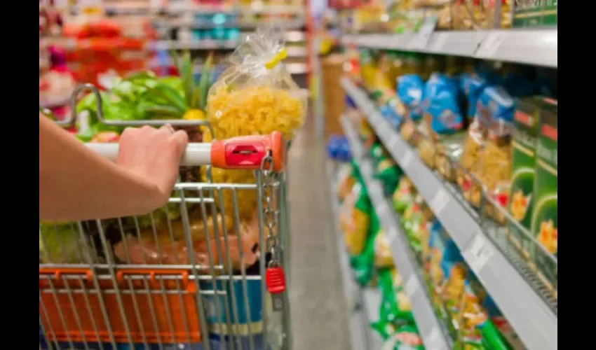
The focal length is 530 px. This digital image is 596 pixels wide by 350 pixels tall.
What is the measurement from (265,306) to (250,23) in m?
7.70

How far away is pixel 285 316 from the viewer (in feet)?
3.32

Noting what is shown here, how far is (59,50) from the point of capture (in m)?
4.04

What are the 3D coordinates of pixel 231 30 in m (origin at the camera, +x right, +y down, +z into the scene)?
(-1.05, -2.28, 8.31)

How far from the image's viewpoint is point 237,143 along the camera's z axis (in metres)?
0.82

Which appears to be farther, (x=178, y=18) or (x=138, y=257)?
(x=178, y=18)

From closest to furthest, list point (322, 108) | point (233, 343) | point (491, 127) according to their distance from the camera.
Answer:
point (233, 343) → point (491, 127) → point (322, 108)

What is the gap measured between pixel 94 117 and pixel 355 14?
119 inches

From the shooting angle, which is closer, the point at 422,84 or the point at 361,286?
the point at 422,84

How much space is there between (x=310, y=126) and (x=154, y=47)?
2.25m

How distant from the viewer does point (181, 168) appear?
41.3 inches

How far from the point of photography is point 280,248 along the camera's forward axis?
3.25 ft

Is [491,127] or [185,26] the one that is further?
[185,26]

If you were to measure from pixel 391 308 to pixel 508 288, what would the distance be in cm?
102

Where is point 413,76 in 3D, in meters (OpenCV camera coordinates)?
(0.45, -0.38, 2.05)

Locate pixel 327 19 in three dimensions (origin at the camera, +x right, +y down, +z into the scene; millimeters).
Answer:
(371, -1991, 6750)

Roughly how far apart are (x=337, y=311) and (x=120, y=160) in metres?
1.81

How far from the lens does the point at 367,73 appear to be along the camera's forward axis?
3.30 metres

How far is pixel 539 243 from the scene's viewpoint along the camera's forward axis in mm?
913

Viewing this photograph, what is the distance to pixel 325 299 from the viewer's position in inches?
97.7

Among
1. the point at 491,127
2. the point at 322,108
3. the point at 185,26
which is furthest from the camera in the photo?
the point at 185,26

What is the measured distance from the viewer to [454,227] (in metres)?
1.24

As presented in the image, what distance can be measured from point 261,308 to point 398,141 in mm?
1149
